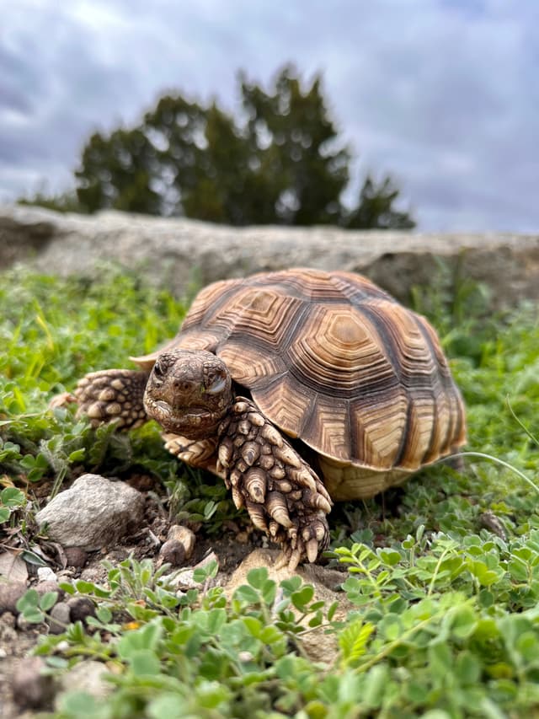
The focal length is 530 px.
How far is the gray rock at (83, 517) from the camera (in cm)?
20.2
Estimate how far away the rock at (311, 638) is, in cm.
19.3
